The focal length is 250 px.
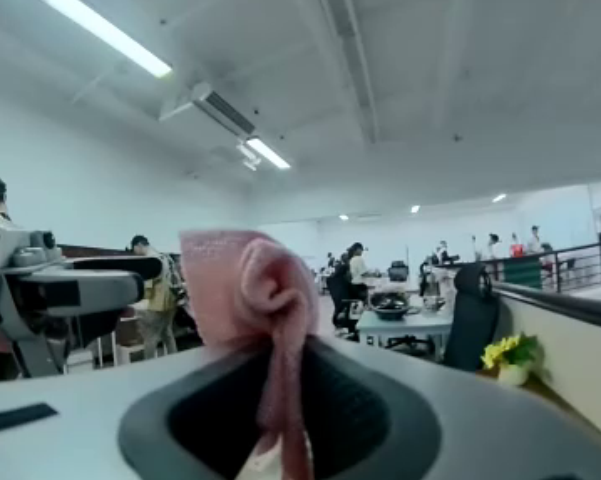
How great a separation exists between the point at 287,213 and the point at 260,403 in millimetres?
5038

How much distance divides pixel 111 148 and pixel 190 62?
1.609 metres

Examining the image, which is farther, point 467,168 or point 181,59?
point 467,168

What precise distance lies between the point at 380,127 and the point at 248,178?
9.470 ft

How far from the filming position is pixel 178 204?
380.0 cm

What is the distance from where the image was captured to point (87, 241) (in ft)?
8.269

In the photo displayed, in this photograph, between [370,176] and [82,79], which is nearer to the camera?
[82,79]

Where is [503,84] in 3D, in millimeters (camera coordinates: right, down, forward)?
(3042, -2190, 2735)

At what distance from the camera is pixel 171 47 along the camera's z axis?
6.504 ft

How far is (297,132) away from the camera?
12.985 feet

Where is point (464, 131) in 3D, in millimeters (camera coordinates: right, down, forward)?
(2784, -1752, 3588)

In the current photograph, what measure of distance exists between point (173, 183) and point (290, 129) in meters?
2.096

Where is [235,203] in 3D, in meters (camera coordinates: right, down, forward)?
(-1.348, -0.745, 5.062)

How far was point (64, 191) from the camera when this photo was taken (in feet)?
7.282

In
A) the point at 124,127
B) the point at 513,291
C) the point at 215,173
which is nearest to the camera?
the point at 513,291

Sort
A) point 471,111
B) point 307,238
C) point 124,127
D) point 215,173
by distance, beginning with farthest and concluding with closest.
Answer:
point 307,238, point 215,173, point 471,111, point 124,127

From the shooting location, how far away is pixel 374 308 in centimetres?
196.1

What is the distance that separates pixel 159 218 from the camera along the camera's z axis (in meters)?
3.486

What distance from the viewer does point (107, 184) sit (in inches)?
107.18

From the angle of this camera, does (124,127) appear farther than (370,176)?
No

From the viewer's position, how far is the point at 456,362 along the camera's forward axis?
4.029ft

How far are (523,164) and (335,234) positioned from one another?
3.745m

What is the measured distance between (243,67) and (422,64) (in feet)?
7.435
